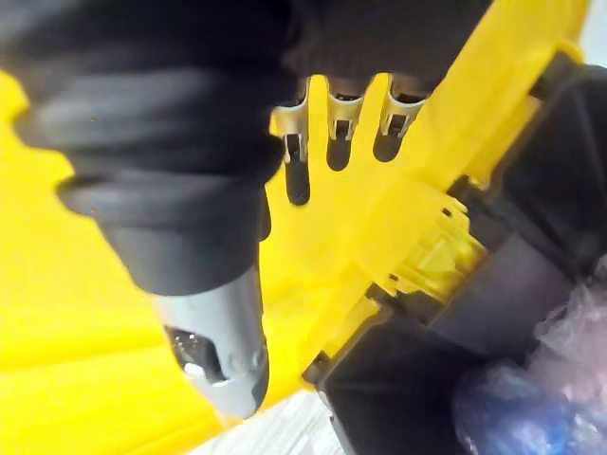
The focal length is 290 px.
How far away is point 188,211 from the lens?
0.159 feet

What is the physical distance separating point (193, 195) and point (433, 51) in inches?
2.92

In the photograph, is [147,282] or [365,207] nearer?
[147,282]

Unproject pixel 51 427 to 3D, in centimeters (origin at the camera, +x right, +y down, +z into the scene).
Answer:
(-16.3, 12.7, 18.8)

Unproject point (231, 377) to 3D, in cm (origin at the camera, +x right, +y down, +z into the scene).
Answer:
(-1.5, 3.2, 6.6)

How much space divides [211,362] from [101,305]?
0.127 metres

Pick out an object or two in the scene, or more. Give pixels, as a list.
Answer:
- yellow lid [75, 379]

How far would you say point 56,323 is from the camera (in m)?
0.150

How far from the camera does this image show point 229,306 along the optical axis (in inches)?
2.30

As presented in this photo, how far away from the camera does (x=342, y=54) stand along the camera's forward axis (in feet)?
0.235

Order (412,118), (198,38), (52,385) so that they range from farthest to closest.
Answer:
(52,385) > (412,118) > (198,38)

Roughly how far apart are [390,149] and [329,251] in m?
0.098

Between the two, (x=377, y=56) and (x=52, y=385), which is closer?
(x=377, y=56)

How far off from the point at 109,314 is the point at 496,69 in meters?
0.314

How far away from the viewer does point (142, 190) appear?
0.151 feet

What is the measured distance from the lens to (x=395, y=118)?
13.4 centimetres

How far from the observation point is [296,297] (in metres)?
0.240

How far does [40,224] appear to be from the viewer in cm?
14.3
